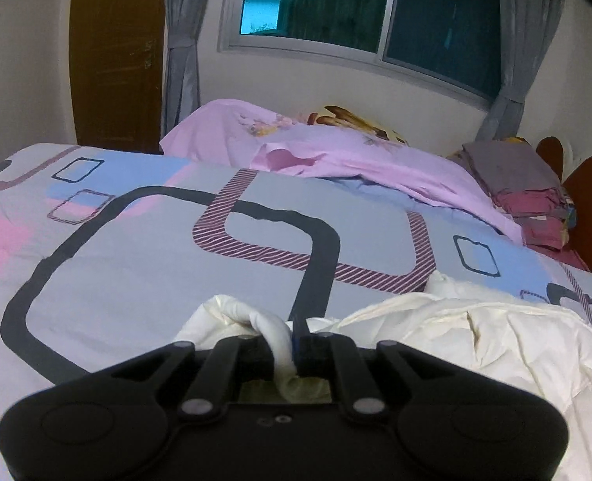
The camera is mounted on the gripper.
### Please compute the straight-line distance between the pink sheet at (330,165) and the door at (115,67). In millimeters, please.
around 1835 millimetres

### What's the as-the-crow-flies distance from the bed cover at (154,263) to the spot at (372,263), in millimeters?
around 206 millimetres

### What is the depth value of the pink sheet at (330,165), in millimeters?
around 500 millimetres

